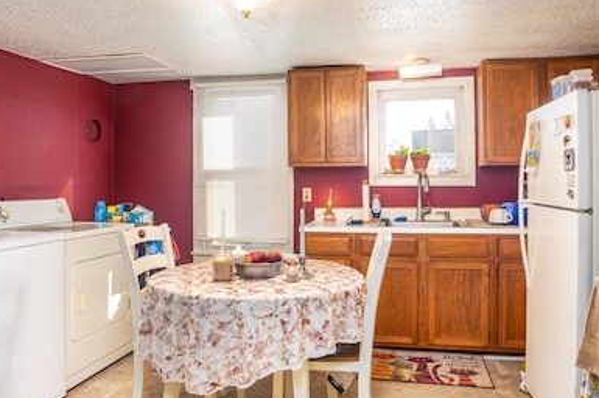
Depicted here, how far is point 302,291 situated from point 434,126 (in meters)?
2.56

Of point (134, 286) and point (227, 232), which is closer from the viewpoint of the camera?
point (134, 286)

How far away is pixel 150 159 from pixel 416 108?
2463 mm

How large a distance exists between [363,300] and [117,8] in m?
1.99

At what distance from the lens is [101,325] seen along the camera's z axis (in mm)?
3264

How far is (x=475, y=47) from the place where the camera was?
11.1ft

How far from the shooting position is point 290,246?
4.34 metres

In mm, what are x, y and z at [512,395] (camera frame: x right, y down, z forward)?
(1247, 1147, 2914)

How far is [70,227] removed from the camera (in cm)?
334

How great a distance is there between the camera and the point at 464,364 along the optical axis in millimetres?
3413

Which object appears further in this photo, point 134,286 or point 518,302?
point 518,302

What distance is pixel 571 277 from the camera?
2.16 metres

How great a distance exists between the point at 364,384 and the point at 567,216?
3.90 feet

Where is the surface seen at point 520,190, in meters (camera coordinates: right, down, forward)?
(1.24, -0.05, 2.74)

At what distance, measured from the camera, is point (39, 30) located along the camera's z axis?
297cm

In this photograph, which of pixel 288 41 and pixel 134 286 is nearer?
pixel 134 286

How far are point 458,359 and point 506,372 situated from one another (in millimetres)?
336

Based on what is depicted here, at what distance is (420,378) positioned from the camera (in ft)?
10.4

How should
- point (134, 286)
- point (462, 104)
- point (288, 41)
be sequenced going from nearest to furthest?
point (134, 286)
point (288, 41)
point (462, 104)

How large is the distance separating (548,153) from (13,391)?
2.93 meters

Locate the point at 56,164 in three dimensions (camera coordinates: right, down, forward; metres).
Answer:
(-1.92, -0.28, 3.89)

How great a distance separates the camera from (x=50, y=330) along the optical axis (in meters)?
2.77

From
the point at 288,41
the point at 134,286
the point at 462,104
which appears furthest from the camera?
the point at 462,104
